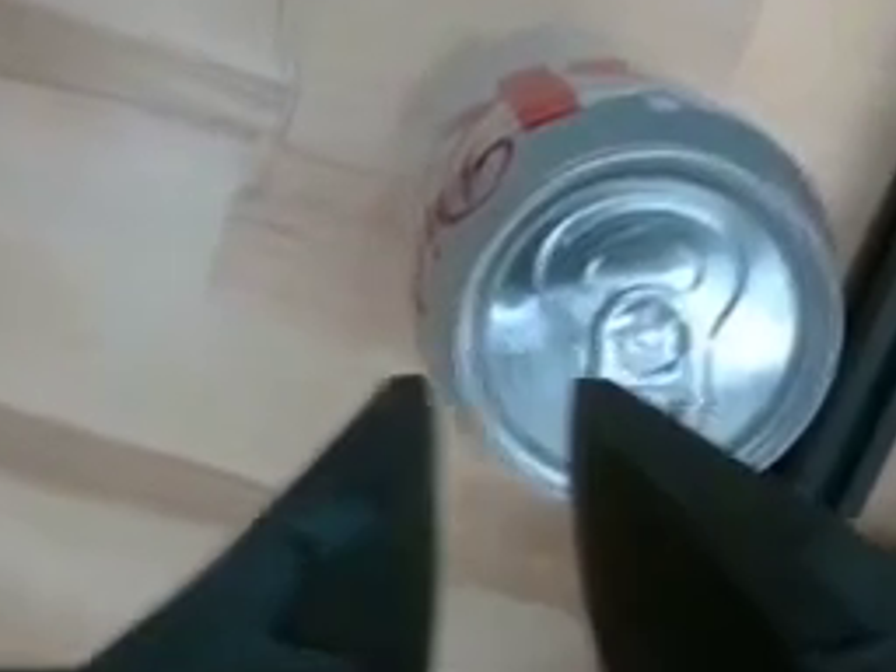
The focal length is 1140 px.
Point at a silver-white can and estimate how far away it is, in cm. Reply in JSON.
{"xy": [656, 316], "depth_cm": 16.1}
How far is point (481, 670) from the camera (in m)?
0.317
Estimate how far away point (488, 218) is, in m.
0.162
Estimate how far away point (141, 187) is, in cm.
27.7
